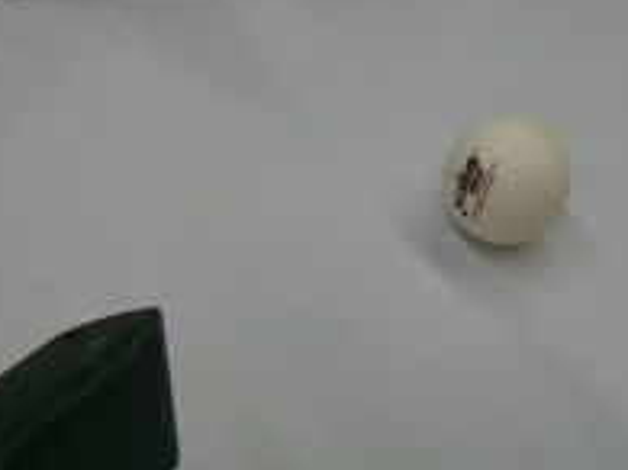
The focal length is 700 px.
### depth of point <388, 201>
about 23.3 cm

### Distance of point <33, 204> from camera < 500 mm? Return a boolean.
true

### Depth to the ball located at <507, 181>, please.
about 19.7 cm

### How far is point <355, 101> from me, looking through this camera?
about 26.8 cm

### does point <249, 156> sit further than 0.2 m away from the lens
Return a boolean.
true

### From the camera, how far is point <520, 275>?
about 21.4 cm

